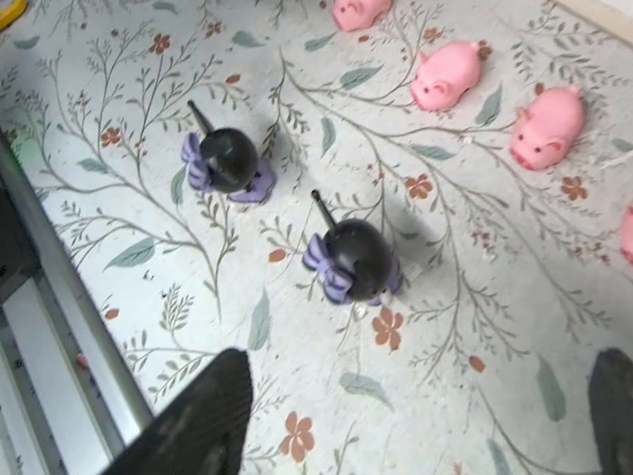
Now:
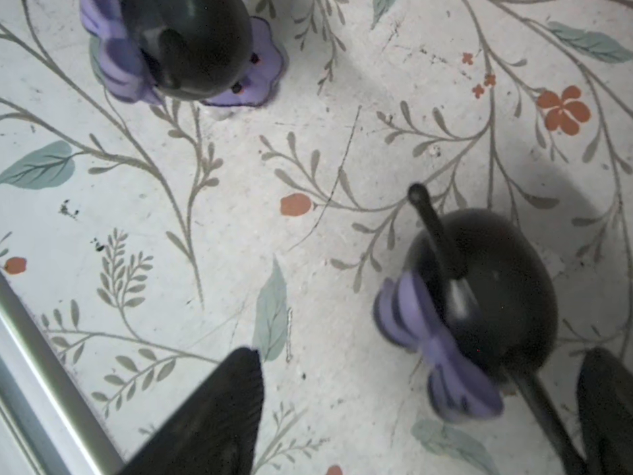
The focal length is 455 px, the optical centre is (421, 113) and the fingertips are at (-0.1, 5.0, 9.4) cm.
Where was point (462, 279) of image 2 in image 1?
[338, 237]
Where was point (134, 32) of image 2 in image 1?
[204, 158]
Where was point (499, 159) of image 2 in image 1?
[387, 216]
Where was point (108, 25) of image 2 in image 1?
[194, 155]
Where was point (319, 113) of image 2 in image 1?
[292, 204]
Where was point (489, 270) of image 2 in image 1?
[349, 233]
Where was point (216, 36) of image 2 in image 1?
[240, 158]
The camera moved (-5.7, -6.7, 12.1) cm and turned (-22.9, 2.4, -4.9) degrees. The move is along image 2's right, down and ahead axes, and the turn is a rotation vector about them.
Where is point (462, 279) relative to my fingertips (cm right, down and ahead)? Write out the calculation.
In image 1: (338, 237)
Lens distortion: small
With the camera's turn undone = (338, 237) rotated by (22.9, -2.4, 4.9) degrees = (318, 44)
Parallax in y = 44 − 279 = -235 px
Pixels from centre = 44 − 113 = -69 px
Depth = (focal length × move down − pixels from centre × move ahead) / parallax = (455 × (-6.7) − (-69) × 12.1) / (-235) = (-3048.5 − (-834.9)) / (-235) = -2213.6 / (-235) = 9.4 cm
Right of the camera ≈ 0.9 cm
Down from the camera ≈ 3.2 cm
From the fingertips = (right, down, depth) − fingertips = (0.9, 3.2, 9.4) − (-0.1, 5.0, 9.4) = (1.0, -1.8, 0.0) cm
Is that point where the fingertips would close? maybe
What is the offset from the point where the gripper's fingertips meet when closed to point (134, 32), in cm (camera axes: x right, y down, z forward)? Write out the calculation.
In image 1: (204, 158)
Lens distortion: small, but non-square pixels can throw off triangulation
Estimated depth ≈ 11.5 cm
Right of the camera ≈ -7.2 cm
Down from the camera ≈ -1.9 cm
From the fingertips = (right, down, depth) − fingertips = (-7.2, -1.9, 11.5) − (-0.1, 5.0, 9.4) = (-7.1, -6.9, 2.1) cm
Is that point where the fingertips would close? no
